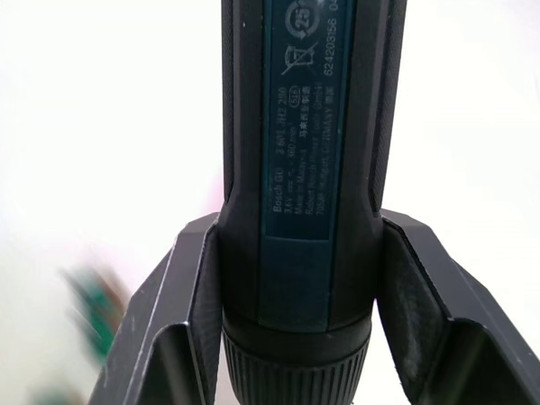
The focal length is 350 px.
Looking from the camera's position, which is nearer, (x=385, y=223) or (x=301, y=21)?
(x=301, y=21)

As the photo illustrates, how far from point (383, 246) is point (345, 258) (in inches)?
0.52

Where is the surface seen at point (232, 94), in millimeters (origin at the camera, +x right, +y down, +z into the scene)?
(-8, -22, 69)

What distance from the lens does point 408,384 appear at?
0.229ft

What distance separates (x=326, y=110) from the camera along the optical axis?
63mm

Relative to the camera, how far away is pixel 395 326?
7.5cm

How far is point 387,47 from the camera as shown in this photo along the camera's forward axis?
65mm

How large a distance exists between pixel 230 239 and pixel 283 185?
18mm

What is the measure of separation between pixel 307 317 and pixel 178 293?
0.095 feet

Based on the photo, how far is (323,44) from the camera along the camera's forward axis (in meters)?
0.06

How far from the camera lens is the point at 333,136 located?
65 mm

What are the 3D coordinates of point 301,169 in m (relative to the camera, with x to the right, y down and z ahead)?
(0.006, -0.006, 0.066)

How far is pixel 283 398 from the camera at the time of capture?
0.08 metres

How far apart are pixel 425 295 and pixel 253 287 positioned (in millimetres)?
34

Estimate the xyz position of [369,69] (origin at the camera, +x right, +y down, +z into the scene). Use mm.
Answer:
(18, -24, 63)

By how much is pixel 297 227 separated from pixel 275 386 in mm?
40

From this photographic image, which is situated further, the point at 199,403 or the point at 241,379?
the point at 241,379

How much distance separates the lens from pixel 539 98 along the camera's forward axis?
0.724 feet

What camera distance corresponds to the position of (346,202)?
2.71 inches

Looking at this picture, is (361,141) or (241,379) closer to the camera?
(361,141)
